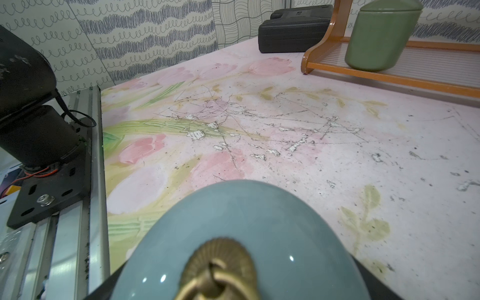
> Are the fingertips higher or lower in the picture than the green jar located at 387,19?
lower
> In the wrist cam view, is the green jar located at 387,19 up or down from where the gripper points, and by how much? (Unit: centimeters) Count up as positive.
13.0
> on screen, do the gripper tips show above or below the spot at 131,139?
below
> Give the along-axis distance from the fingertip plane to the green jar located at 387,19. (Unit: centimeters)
21.6
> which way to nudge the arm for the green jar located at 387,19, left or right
right
